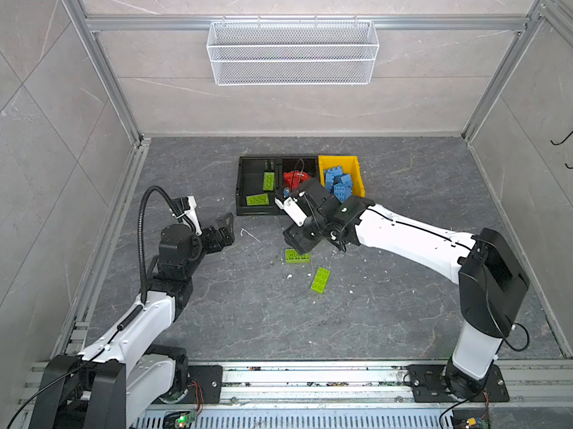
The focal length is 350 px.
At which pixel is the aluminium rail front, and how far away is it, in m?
(316, 398), 0.741 m
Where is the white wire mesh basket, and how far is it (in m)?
(249, 59), 1.025 m
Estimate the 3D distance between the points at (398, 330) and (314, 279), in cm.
22.8
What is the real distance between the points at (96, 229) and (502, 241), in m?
1.037
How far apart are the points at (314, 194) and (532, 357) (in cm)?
64.2
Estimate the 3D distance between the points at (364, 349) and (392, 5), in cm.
85.9
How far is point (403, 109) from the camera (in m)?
1.187
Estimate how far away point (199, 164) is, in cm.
115.6
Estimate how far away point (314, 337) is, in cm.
81.3
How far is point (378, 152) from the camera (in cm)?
118.9
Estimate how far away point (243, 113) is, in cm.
118.9
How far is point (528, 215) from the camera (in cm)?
99.3
